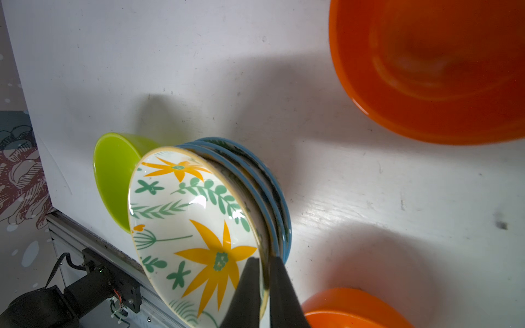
The floral bowl near (196, 227) within 1.7 inches of the fingers' ends?
no

